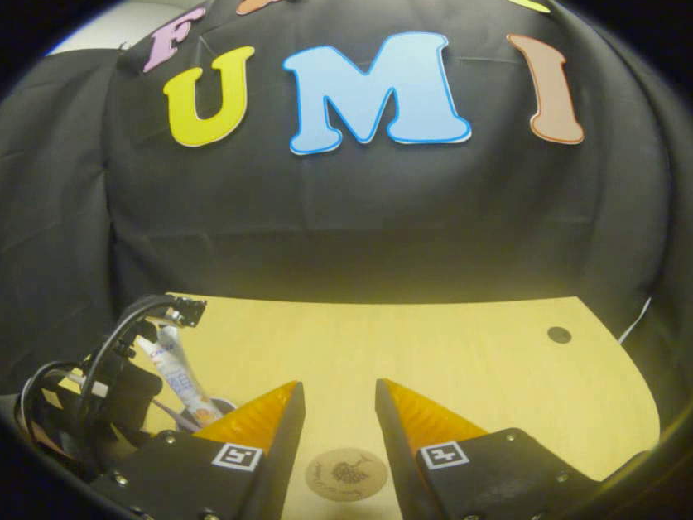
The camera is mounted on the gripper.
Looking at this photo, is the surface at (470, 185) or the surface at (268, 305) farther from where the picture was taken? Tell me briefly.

The surface at (268, 305) lies farther out.

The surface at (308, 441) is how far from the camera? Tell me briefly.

The surface at (308, 441) sits about 0.239m away.

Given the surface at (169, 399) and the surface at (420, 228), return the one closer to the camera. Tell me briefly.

Should be the surface at (169, 399).

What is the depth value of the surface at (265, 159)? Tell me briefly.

The surface at (265, 159) sits about 0.527m away.

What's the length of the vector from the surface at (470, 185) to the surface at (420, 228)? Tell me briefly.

approx 0.135m

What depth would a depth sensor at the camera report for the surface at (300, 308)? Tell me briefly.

Around 0.579m.

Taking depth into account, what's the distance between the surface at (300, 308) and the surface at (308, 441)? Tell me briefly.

Approximately 0.364m.

